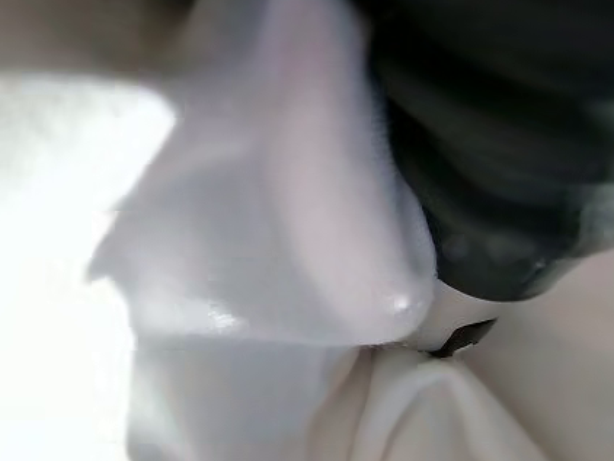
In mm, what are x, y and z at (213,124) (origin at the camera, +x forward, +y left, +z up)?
(72, 14, 16)

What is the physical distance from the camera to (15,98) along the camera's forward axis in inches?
2.46

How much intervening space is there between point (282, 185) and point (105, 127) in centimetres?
2.8

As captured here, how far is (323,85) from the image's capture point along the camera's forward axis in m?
0.068

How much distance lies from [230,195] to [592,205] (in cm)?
5.5

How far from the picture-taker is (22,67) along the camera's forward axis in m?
0.062

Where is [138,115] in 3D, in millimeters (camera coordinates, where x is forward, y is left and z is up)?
(70, 25, 17)

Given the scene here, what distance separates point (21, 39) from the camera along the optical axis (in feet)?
0.204

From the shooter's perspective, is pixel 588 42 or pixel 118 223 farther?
pixel 118 223

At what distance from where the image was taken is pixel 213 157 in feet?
0.243

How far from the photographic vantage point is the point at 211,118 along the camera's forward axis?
0.072 m

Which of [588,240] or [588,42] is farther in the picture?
[588,240]

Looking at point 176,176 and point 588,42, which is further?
point 176,176

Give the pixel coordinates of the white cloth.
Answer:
[264,249]

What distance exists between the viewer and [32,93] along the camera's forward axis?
2.48 inches

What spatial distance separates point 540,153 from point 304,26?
0.036 meters

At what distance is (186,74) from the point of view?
0.070 m

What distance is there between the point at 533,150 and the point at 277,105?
3.6 cm
